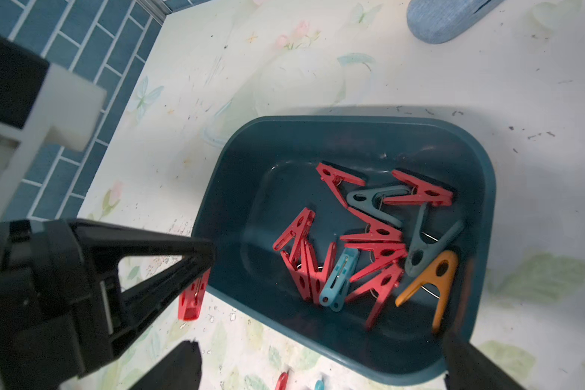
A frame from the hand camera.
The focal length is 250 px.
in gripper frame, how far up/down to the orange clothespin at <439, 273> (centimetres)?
4.8 cm down

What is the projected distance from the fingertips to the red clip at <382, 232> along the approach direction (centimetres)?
~13.6 cm

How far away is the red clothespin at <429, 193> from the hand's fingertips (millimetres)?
~173 mm

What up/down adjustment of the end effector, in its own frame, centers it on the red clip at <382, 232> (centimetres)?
3.8 cm down

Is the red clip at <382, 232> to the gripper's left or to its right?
Right

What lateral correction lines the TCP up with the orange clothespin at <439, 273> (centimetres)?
9.9 cm to the right

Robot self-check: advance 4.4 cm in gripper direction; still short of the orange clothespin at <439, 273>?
Yes

